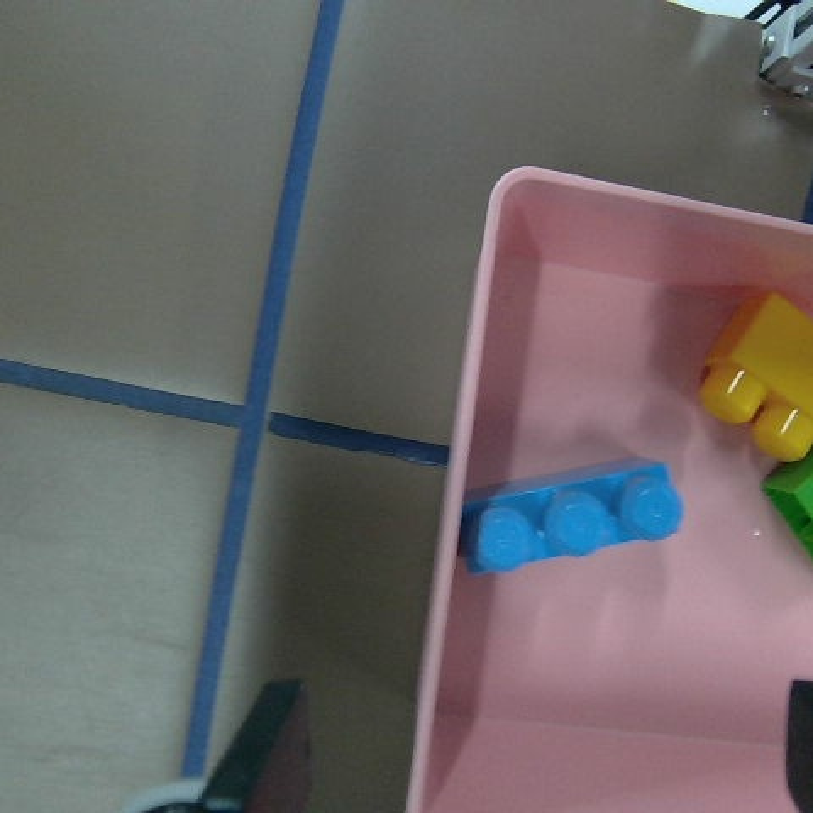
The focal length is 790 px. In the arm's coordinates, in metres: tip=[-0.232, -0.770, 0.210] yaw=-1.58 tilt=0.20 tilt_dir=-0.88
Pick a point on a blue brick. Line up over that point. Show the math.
Blue brick: at (580, 512)
Where the gripper would land: (464, 558)
Gap right in the picture ≈ 0.046 m
Gap up in the picture ≈ 0.018 m
Picture right, in the arm's axes = (cos(yaw), sin(yaw)) = (cos(-1.58), sin(-1.58)) = (-0.009, -1.000)
Picture up, in the arm's axes = (-sin(yaw), cos(yaw)) = (1.000, -0.009)
Move = gap right · picture right + gap up · picture up = 0.046 · (-0.009, -1.000) + 0.018 · (1.000, -0.009) = (0.018, -0.046) m
Goal = tip + move = (-0.232, -0.770) + (0.018, -0.046) = (-0.214, -0.816) m
Distance to move = √(0.018² + (-0.046)²) = 0.049 m
Lined up to begin with (within 0.02 m)? 0.049 ≥ 0.02, so no
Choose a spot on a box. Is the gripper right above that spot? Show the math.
Box: at (617, 678)
Where the gripper would land: (464, 558)
Gap right in the picture ≈ 0.079 m
Gap up in the picture ≈ -0.070 m
Picture right, in the arm's axes = (cos(yaw), sin(yaw)) = (cos(-1.58), sin(-1.58)) = (-0.009, -1.000)
Picture up, in the arm's axes = (-sin(yaw), cos(yaw)) = (1.000, -0.009)
Move = gap right · picture right + gap up · picture up = 0.079 · (-0.009, -1.000) + (-0.070) · (1.000, -0.009) = (-0.071, -0.078) m
Goal = tip + move = (-0.232, -0.770) + (-0.071, -0.078) = (-0.303, -0.848) m
Distance to move = √((-0.071)² + (-0.078)²) = 0.105 m
Lined up (within 0.02 m)? 0.105 ≥ 0.02, so no
